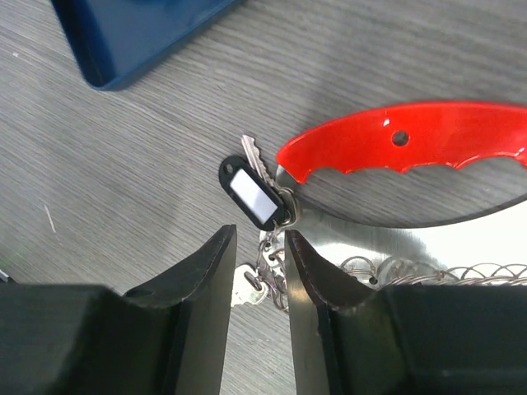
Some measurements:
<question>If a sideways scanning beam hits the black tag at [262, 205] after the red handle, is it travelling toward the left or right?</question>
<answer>Left</answer>
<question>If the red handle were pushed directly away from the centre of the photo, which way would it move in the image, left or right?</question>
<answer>Right</answer>
